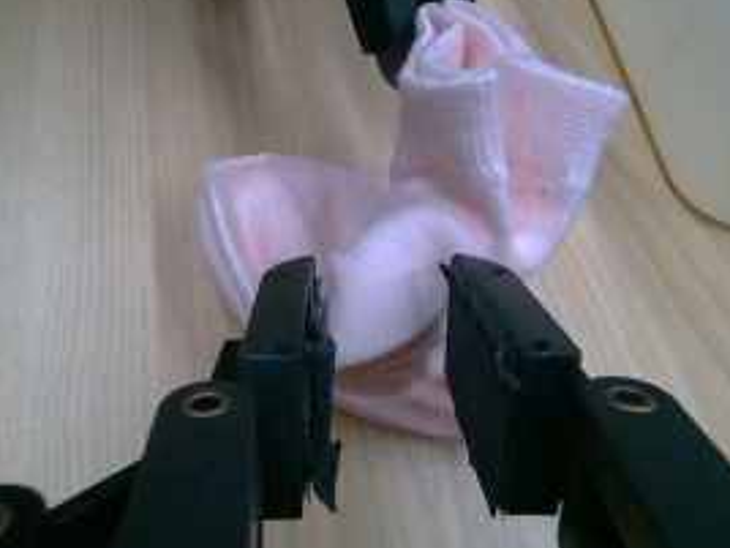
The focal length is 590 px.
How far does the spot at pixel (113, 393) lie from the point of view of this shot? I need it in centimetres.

about 14.9 centimetres

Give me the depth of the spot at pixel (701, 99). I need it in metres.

about 0.210 metres

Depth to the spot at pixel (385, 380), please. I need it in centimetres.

about 14.3 centimetres

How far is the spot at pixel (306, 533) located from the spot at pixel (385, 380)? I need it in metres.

about 0.042 metres

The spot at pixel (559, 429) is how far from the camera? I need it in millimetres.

about 76 millimetres

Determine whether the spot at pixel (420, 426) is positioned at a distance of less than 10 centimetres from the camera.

nope

